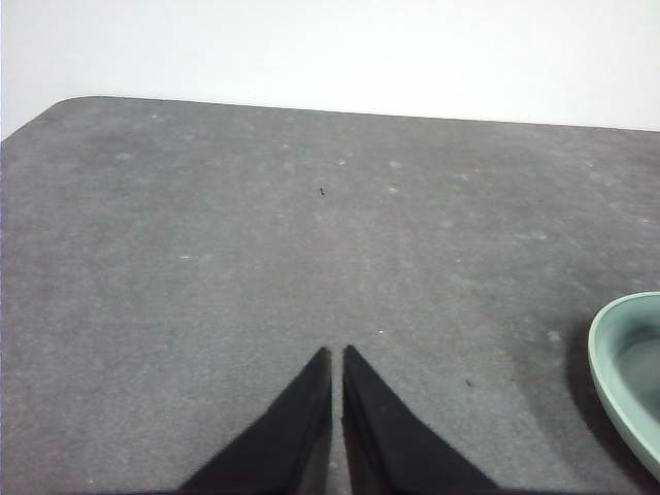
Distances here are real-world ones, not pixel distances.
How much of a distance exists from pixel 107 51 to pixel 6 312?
18.46 inches

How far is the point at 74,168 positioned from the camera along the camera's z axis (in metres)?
0.467

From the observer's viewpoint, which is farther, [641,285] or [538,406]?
[641,285]

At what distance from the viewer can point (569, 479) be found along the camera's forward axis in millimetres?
232

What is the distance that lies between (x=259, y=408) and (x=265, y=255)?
146 mm

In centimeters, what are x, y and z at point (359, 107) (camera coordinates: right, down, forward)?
(3.3, -21.3, 71.1)

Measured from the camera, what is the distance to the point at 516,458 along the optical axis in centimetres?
23.9

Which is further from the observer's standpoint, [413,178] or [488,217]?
[413,178]

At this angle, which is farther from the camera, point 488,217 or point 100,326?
point 488,217

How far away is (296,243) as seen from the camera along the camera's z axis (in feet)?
1.277

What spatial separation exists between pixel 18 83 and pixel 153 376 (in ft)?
1.928

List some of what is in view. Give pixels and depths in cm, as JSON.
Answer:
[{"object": "green plate", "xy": [627, 373], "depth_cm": 29.6}]

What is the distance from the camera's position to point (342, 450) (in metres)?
0.235

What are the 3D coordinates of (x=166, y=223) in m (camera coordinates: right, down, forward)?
(-0.145, -0.021, 0.397)

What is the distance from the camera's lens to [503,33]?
67.3 cm

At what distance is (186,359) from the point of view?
0.274 metres

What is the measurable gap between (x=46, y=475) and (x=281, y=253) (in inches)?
8.28

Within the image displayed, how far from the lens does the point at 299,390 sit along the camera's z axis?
0.318ft
